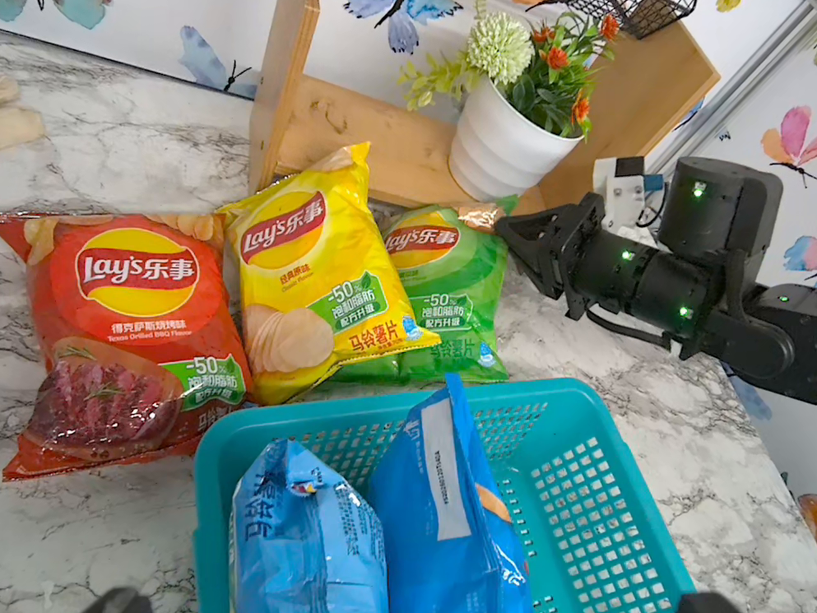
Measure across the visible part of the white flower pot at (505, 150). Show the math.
Actual size ≈ 10.4 cm
Opposite edges: (458, 124), (542, 177)
Size in pixels = √((542 − 458)² + (177 − 124)²) = 99 px
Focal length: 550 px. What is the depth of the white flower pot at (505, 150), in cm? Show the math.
Depth = focal length × actual size ÷ size in pixels = 550 × 10.4 ÷ 99 = 57.8 cm
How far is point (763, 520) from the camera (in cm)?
67.6
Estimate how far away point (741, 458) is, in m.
0.723
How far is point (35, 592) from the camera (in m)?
0.338
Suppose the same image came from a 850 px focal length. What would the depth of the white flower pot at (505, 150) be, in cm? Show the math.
Depth = focal length × actual size ÷ size in pixels = 850 × 10.4 ÷ 99 = 89.3 cm
